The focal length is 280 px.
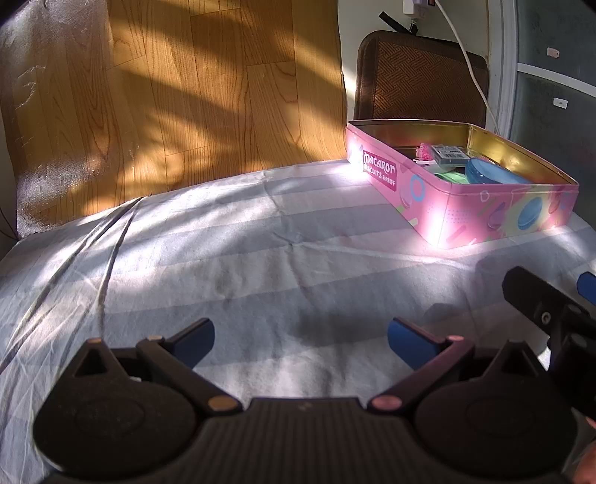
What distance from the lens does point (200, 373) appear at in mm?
170

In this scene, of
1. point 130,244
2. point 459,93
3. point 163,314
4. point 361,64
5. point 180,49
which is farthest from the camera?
point 459,93

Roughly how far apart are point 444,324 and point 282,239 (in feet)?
0.583

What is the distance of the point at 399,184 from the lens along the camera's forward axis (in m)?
0.309

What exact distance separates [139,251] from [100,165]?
0.306 meters

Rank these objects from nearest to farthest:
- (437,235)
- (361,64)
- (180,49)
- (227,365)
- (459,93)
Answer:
(227,365), (437,235), (180,49), (361,64), (459,93)

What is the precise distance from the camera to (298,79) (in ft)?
1.469

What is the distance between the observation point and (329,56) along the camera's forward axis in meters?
0.429

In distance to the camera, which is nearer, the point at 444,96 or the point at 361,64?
the point at 361,64

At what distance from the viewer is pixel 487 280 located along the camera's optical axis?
22.1 centimetres

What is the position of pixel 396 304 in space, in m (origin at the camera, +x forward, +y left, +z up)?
(0.211, -0.072, -0.039)

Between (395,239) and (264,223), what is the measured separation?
147 millimetres

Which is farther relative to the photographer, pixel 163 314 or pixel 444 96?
pixel 444 96

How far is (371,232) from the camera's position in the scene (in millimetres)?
292

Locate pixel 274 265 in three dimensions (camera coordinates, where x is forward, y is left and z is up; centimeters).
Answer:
(25.7, 2.9, -0.9)

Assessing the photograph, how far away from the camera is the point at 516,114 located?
0.470 meters

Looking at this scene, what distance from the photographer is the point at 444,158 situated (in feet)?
1.121

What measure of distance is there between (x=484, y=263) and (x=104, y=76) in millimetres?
660

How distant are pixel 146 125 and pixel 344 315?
0.493 m

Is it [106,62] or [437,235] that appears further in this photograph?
[106,62]

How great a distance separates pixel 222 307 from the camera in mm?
217

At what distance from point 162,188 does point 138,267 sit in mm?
241

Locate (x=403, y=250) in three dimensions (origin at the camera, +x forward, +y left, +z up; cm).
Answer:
(26.3, -9.7, 0.5)
